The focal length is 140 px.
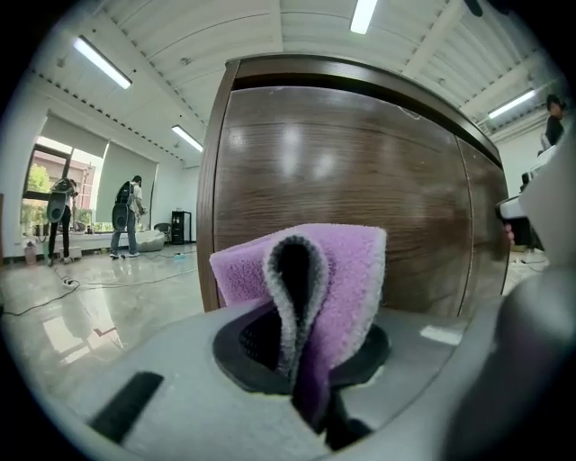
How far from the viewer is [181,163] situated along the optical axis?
3.678 metres

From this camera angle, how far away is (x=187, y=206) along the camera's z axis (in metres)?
3.998

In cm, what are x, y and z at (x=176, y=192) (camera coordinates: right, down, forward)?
(-383.5, -106.3, 366.2)

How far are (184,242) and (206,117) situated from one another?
380.8 centimetres

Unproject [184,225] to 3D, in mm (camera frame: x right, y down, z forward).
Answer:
(-3604, 45, 3877)

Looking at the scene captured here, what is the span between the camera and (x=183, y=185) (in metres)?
3.824

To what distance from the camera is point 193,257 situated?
2.025 meters

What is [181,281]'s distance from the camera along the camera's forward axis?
1034mm

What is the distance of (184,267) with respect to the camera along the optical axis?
4.766ft

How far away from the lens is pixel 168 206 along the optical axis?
345.4cm

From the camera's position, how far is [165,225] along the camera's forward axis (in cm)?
325.3

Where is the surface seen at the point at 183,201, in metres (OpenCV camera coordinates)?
(-3.712, -0.782, 3.870)

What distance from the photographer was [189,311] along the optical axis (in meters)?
0.605
